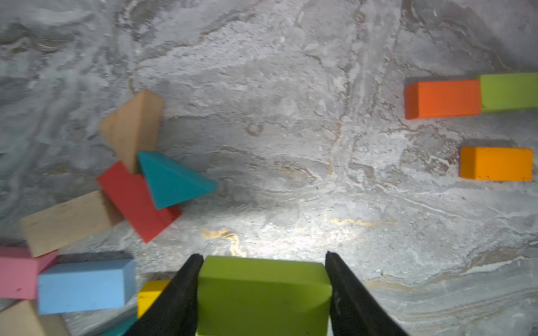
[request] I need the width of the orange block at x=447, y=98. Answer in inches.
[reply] About 1.1 in
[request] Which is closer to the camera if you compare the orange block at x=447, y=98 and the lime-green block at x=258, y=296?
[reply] The lime-green block
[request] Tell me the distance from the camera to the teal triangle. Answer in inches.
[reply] About 5.3 in
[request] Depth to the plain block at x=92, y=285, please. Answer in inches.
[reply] About 5.6 in
